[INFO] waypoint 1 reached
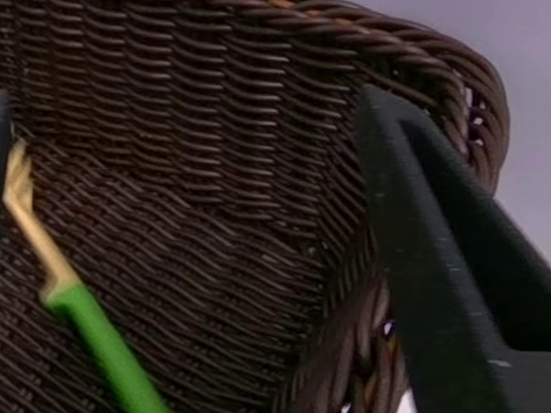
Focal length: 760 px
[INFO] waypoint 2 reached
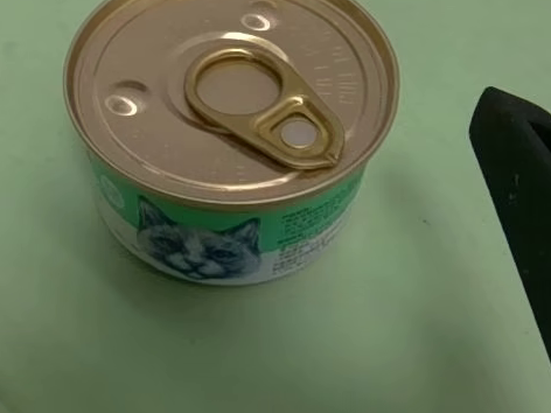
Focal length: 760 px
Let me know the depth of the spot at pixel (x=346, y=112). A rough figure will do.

15 cm

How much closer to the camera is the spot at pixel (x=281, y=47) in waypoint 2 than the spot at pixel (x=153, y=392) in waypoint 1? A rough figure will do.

10 cm

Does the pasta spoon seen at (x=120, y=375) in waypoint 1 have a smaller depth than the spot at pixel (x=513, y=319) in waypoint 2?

No

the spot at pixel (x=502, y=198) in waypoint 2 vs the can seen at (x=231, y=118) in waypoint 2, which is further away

The can seen at (x=231, y=118) in waypoint 2

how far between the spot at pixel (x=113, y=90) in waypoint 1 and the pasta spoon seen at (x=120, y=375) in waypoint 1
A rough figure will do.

11 cm

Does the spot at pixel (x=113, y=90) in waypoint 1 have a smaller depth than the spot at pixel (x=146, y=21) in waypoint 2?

No

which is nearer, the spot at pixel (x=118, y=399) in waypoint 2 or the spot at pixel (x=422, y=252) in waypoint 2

The spot at pixel (x=118, y=399) in waypoint 2

